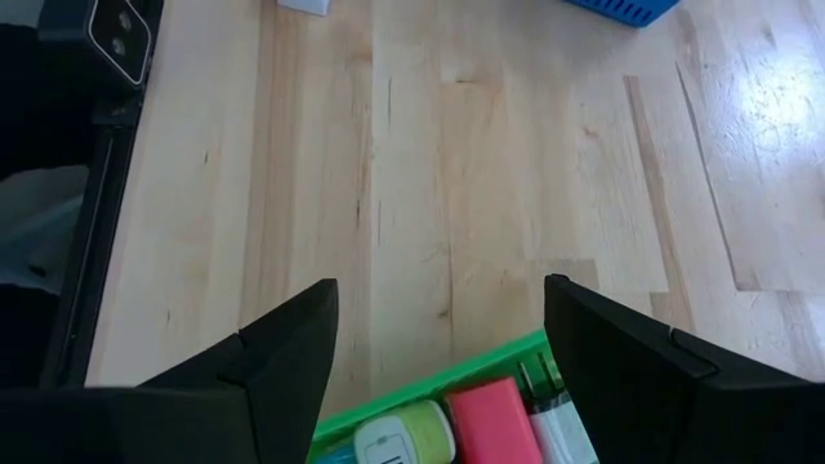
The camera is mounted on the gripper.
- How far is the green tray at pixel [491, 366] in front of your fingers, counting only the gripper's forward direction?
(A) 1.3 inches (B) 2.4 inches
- B
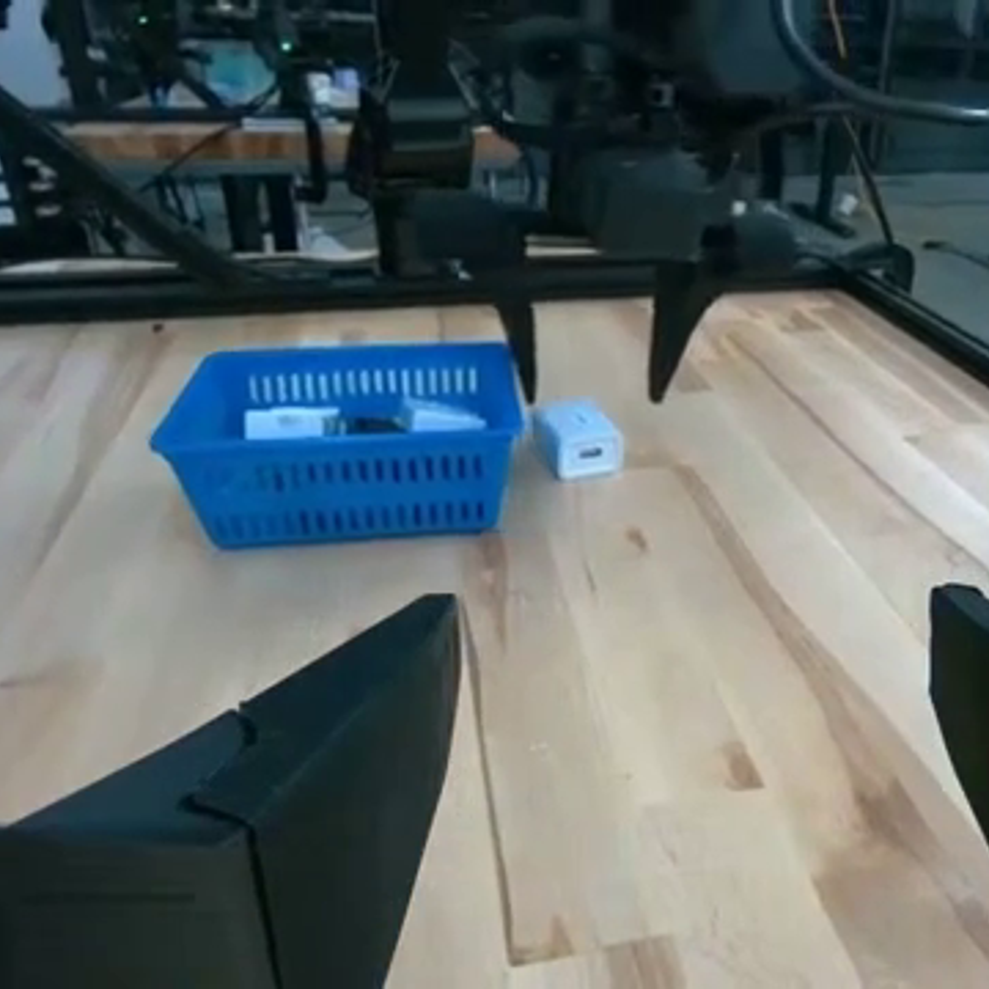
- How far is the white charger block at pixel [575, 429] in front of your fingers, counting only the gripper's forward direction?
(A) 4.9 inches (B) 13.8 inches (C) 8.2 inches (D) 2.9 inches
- B
